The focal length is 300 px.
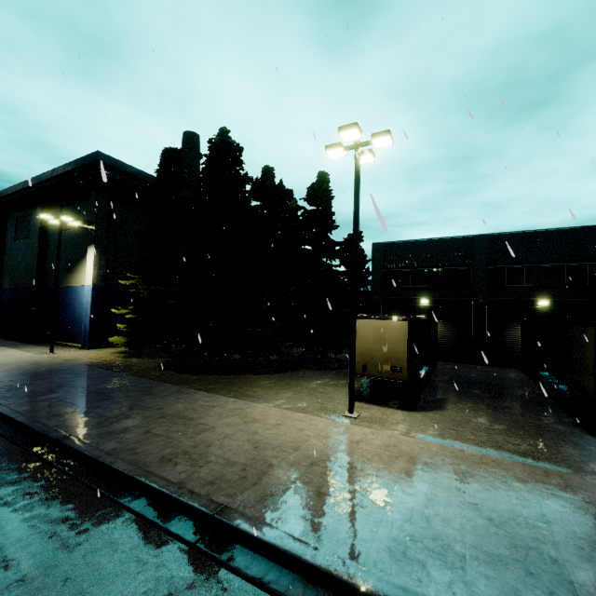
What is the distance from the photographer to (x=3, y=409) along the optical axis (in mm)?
9594

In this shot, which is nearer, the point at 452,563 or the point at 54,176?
the point at 452,563

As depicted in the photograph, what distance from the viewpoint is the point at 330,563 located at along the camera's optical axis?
412cm

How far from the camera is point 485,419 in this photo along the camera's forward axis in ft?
35.2

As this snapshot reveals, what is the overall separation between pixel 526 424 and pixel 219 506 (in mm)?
10731

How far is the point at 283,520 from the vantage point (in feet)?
16.4

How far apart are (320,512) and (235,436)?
3.69m

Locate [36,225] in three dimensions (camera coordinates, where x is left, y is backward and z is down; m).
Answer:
(25.84, -29.48, -7.14)

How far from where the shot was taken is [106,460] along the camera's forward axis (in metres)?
6.66

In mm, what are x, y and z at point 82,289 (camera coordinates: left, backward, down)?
(18549, -25641, -761)

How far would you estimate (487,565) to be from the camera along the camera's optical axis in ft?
13.8

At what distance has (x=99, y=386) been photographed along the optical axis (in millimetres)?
12672

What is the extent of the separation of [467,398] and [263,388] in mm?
9341

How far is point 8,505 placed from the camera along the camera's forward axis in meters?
5.51

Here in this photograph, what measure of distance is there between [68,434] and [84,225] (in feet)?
79.5

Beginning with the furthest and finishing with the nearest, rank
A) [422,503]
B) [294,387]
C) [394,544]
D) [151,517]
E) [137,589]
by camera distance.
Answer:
[294,387]
[422,503]
[151,517]
[394,544]
[137,589]

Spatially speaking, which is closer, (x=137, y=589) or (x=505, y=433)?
(x=137, y=589)

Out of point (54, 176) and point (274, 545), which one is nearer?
point (274, 545)

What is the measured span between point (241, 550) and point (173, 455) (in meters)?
3.21

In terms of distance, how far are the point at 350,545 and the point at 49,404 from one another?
36.0 ft

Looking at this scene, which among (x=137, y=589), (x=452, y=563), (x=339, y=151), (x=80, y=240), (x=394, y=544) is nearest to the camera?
(x=137, y=589)

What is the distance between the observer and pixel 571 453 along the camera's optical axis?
26.9 ft

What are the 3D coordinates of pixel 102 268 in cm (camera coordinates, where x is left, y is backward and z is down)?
(1625, -2483, -244)
